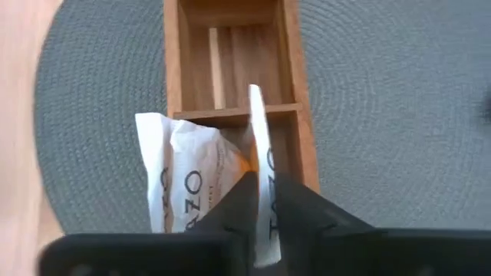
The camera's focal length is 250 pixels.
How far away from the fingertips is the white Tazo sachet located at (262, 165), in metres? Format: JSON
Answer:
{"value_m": 0.011}
